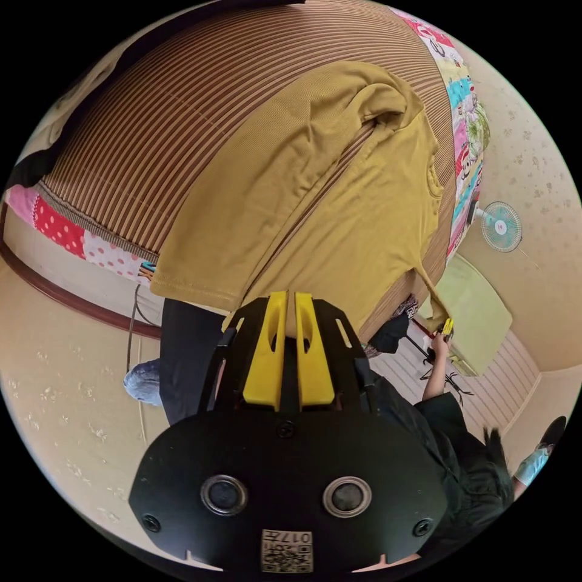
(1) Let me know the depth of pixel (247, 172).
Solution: Approx. 156 millimeters.
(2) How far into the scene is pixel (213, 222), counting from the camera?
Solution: Approx. 172 millimeters.
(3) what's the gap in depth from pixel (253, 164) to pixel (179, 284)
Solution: Approx. 37 millimeters.
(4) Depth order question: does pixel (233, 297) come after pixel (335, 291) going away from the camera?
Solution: No.
